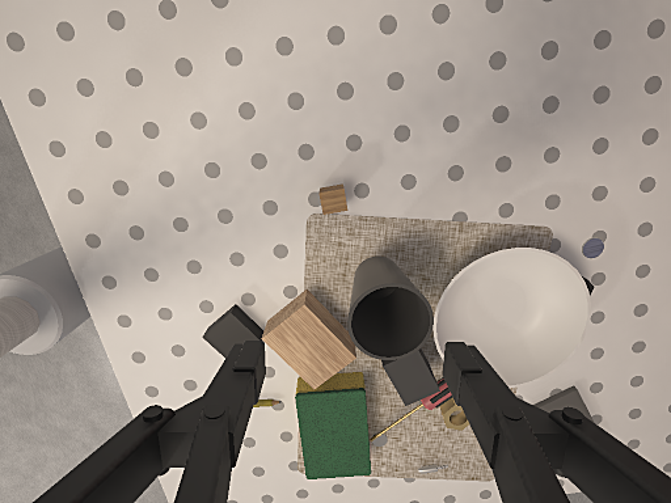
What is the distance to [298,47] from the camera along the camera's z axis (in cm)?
34.6

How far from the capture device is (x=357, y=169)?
0.378 metres

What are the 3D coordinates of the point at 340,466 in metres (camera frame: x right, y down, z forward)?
(0.005, 0.241, 0.441)

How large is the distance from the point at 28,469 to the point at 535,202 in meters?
1.794

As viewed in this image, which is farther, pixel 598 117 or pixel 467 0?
pixel 598 117

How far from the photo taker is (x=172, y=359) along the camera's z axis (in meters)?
0.440

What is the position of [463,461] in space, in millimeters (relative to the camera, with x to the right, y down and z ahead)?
(157, 259, 485)

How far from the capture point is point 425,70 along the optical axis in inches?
13.86

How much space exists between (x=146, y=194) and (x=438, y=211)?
0.287 meters

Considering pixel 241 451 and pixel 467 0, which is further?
pixel 241 451

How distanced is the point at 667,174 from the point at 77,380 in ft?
5.006

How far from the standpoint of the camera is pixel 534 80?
1.166ft

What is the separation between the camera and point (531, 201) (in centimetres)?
38.9

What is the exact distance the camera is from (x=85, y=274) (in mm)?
409

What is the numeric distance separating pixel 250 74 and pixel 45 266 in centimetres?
29.9

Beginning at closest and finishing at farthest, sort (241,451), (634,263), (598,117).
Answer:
(598,117), (634,263), (241,451)

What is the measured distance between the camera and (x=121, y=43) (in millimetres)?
344
